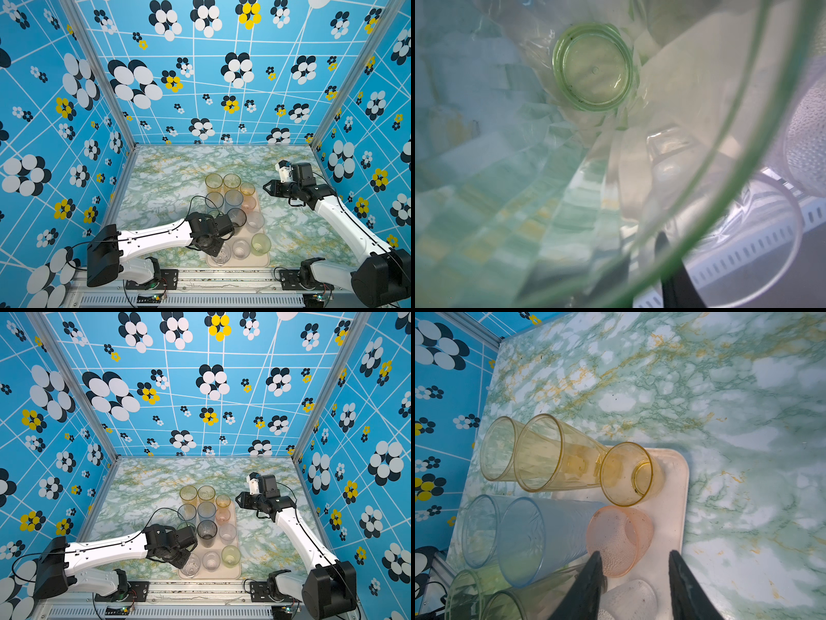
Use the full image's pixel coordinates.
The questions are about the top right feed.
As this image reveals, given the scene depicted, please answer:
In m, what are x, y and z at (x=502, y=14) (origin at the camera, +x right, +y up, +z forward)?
(-0.083, 0.093, 0.132)

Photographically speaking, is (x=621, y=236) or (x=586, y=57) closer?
(x=586, y=57)

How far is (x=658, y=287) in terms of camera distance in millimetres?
223

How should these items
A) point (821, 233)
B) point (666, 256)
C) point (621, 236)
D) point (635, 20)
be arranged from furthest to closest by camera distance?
point (821, 233), point (621, 236), point (635, 20), point (666, 256)

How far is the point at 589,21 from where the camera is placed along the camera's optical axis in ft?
0.424

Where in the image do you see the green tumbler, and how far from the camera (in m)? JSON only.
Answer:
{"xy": [592, 67], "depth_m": 0.140}

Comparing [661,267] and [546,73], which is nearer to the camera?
[661,267]

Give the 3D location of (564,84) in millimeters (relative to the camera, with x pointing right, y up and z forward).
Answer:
(-44, 53, 144)

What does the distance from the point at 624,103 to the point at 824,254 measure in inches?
12.65

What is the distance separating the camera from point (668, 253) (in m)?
0.077

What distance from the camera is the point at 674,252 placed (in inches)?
3.03

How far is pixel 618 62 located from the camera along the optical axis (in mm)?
138

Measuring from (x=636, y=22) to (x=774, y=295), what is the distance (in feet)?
1.199

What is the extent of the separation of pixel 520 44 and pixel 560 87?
0.126ft

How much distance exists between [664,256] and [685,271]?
0.013 meters

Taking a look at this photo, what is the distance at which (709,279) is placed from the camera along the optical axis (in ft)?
0.720

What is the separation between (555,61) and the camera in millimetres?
139

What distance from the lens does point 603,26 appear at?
0.129 meters
